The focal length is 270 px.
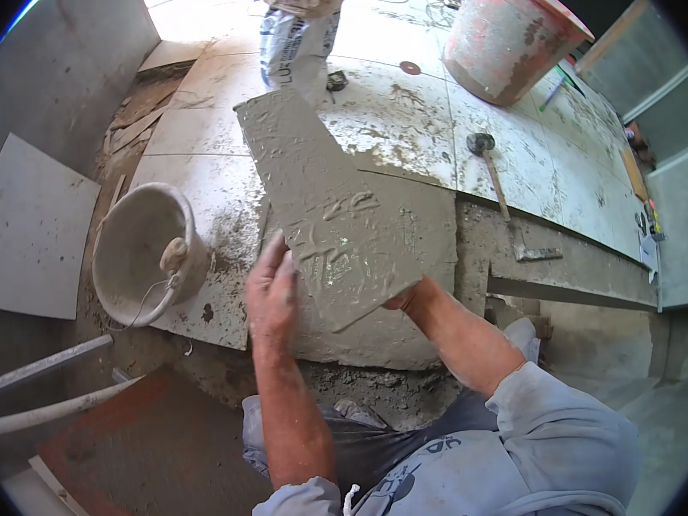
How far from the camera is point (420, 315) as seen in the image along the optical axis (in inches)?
12.70

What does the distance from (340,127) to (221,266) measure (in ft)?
1.663

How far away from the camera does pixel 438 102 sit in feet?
2.550

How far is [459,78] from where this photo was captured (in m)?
0.775

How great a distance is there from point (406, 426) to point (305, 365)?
344mm

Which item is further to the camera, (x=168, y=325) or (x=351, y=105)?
(x=351, y=105)

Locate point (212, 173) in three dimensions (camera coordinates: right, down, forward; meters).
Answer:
(-0.366, -0.237, 0.646)

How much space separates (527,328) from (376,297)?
536 millimetres

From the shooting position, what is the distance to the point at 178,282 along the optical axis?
39.1 cm

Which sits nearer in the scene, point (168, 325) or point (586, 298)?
point (168, 325)

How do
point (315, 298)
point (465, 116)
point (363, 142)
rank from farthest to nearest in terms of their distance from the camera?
1. point (465, 116)
2. point (363, 142)
3. point (315, 298)

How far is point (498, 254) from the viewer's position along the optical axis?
741 millimetres

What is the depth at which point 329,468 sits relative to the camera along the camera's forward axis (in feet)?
0.848

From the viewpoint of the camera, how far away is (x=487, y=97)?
773 mm

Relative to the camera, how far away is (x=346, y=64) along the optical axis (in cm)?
76.8

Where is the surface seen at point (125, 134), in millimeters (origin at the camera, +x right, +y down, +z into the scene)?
(-890, -512, 709)

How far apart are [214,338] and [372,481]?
0.471m

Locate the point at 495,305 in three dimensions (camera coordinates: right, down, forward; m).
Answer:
(0.636, 0.194, 0.970)

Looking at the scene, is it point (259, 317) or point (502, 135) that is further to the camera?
point (502, 135)

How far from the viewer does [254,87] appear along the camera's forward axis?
713 mm

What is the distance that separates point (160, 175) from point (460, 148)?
94.5cm

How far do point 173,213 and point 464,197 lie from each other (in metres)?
0.787

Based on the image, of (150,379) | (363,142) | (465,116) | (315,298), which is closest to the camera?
(315,298)
